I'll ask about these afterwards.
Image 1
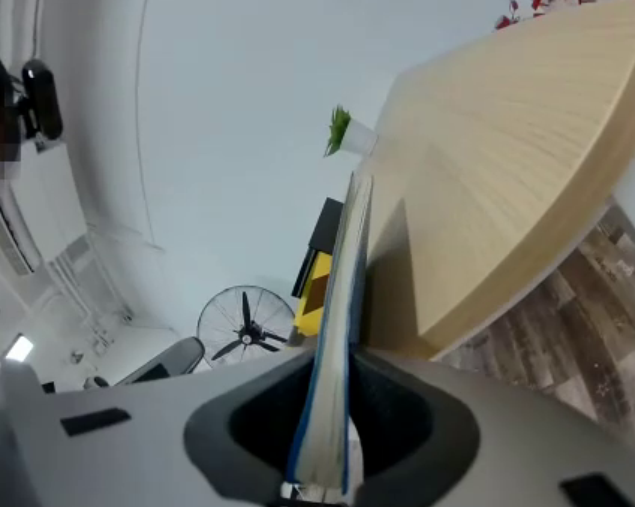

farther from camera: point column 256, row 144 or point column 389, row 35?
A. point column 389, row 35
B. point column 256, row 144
B. point column 256, row 144
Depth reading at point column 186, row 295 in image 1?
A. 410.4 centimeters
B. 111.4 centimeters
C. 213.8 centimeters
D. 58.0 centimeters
C. 213.8 centimeters
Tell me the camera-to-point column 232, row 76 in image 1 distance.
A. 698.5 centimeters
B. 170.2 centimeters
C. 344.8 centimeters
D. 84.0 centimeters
D. 84.0 centimeters
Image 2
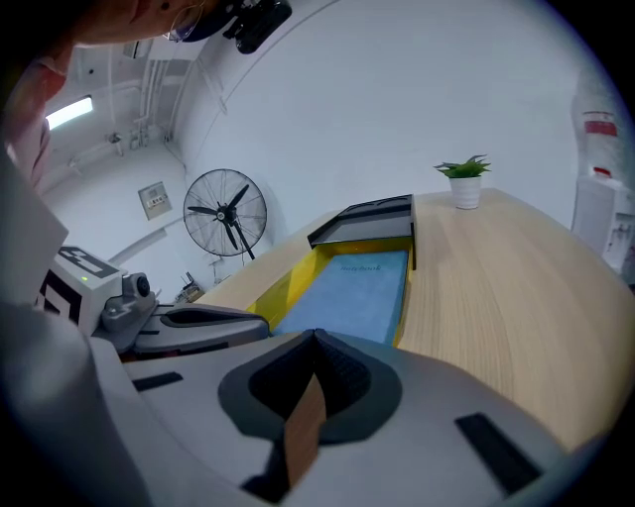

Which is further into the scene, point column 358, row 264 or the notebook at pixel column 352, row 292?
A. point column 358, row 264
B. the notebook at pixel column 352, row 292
A. point column 358, row 264
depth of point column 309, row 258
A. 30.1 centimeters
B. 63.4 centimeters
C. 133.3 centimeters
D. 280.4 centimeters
A. 30.1 centimeters
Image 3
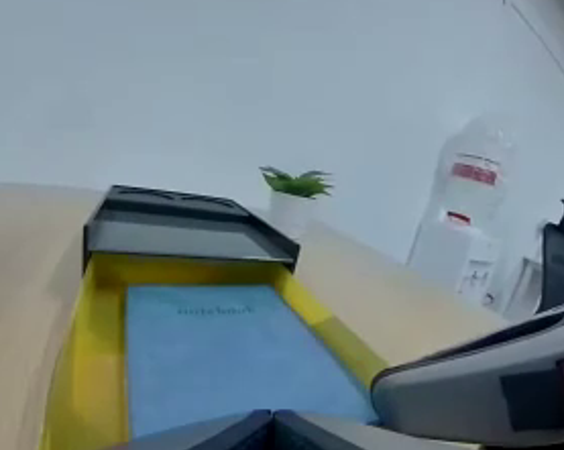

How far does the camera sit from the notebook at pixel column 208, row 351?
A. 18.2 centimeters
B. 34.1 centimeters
A. 18.2 centimeters
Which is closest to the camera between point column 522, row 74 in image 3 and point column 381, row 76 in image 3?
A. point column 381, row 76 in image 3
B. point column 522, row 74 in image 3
A. point column 381, row 76 in image 3
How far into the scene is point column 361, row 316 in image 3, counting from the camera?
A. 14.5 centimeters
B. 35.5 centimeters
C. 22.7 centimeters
B. 35.5 centimeters
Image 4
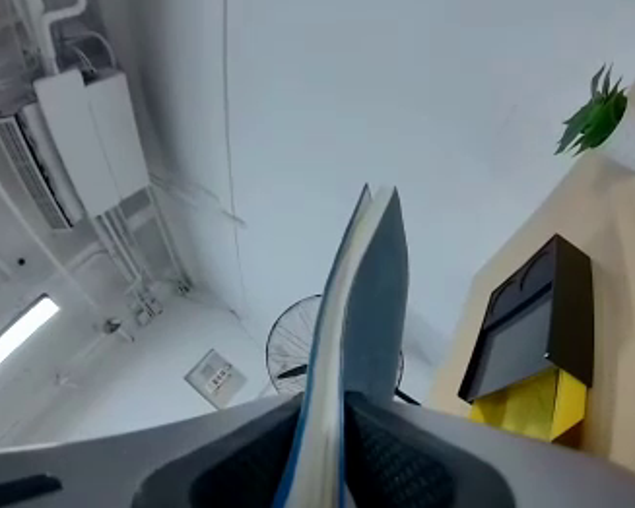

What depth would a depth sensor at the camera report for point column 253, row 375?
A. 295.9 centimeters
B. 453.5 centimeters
A. 295.9 centimeters
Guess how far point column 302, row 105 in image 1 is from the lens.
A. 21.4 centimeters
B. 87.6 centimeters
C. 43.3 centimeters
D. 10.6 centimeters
B. 87.6 centimeters
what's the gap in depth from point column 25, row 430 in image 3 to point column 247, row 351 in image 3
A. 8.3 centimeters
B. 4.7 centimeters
A. 8.3 centimeters
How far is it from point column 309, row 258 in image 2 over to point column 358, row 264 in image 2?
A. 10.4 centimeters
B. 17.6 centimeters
A. 10.4 centimeters
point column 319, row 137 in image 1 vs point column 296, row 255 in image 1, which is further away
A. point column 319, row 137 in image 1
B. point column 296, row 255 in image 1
B. point column 296, row 255 in image 1
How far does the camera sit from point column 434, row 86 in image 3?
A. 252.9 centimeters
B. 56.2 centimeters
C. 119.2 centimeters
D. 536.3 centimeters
C. 119.2 centimeters
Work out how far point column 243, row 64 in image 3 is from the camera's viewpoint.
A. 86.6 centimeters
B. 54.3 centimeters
A. 86.6 centimeters
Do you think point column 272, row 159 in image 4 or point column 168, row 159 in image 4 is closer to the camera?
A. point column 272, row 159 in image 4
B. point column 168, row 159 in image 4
A. point column 272, row 159 in image 4
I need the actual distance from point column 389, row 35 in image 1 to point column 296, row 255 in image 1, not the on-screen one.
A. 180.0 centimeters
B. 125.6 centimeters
B. 125.6 centimeters
